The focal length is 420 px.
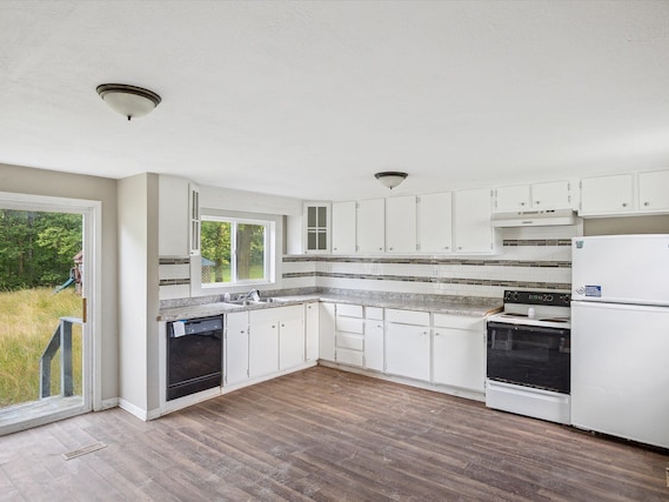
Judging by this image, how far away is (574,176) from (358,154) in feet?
7.44

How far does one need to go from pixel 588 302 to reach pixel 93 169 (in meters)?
4.57

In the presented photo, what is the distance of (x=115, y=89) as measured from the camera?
190cm

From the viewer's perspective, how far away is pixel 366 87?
6.26 ft

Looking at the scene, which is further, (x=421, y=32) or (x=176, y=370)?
(x=176, y=370)

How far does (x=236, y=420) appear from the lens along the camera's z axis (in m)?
3.95

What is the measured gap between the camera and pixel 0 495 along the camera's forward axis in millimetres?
2780

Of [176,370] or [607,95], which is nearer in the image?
[607,95]

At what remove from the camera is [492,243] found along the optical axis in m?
4.64

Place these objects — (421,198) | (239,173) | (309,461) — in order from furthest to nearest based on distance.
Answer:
(421,198)
(239,173)
(309,461)

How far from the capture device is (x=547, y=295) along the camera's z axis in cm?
429

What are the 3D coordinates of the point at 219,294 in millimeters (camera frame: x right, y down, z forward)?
(-1416, 534, 5230)

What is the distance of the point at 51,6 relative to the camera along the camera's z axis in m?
1.30

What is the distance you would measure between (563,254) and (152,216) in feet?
13.8

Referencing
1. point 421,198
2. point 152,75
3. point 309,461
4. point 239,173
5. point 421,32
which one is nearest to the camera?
point 421,32

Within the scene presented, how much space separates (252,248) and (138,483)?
338 centimetres

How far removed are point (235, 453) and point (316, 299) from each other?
2648mm

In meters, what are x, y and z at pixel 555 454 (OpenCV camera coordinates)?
(1.72, 1.58, 3.26)

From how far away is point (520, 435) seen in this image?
3599 mm

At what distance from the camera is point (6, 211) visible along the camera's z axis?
375cm

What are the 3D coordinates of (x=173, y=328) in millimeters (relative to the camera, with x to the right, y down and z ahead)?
(-1571, 757, 4158)

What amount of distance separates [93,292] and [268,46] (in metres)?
3.60
